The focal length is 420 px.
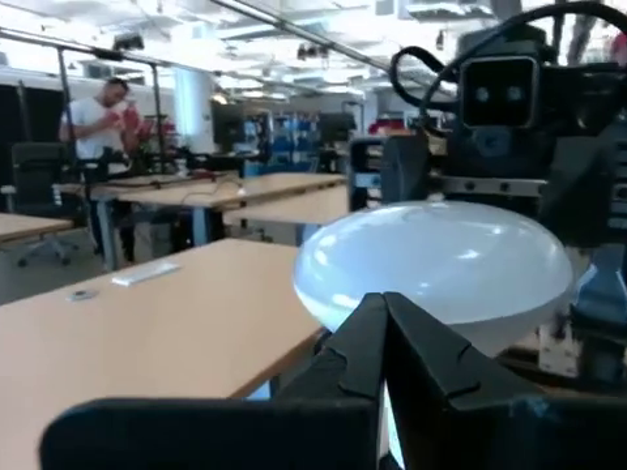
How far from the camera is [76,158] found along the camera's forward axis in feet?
10.860

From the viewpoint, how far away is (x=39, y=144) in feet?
11.435

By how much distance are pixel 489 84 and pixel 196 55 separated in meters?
5.940

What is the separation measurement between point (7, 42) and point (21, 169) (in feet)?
6.419

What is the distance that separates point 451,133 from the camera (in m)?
0.254

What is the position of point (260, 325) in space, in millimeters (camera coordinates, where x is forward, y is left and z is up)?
(880, 107, -186)

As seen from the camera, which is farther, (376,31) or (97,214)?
(376,31)

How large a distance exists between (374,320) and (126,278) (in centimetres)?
125.9

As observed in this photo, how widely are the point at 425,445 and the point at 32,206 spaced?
13.382ft

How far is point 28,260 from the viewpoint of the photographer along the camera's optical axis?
4.094 m

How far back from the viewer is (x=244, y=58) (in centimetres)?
564.1

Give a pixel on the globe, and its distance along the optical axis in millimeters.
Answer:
(438, 268), 128 millimeters

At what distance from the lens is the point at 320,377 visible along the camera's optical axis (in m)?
0.062

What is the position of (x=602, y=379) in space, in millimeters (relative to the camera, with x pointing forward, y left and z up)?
(554, -405, -202)

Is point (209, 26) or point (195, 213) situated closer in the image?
point (195, 213)

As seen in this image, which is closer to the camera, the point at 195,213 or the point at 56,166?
the point at 195,213

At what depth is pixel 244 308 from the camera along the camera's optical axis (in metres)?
0.970

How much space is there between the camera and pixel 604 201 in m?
0.199
